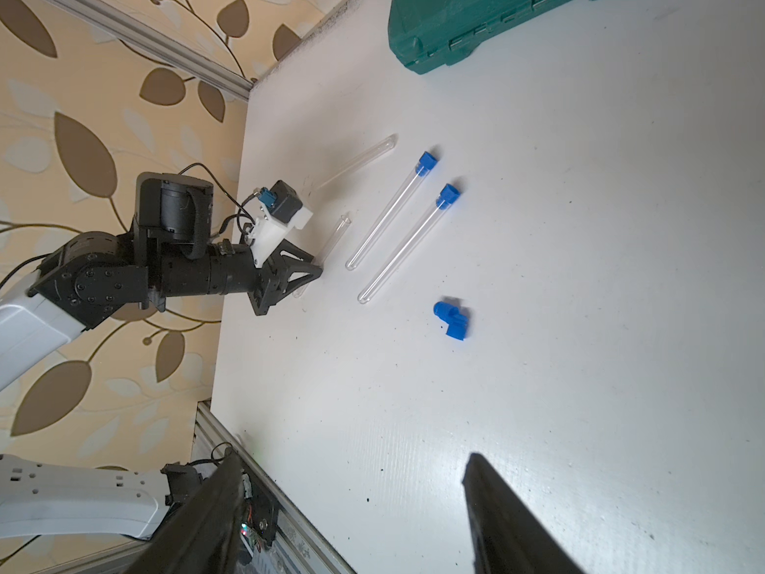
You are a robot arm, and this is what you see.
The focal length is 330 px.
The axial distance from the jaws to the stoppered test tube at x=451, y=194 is 255 mm.
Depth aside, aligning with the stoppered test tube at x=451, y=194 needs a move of 97 mm right and 22 mm up.
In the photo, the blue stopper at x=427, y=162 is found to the right of the gripper.
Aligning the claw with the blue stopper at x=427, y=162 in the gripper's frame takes 82 mm right and 44 mm up.
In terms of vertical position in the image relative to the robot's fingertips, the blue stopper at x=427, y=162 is further up.
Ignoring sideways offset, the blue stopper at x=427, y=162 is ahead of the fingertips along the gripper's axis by 295 mm.
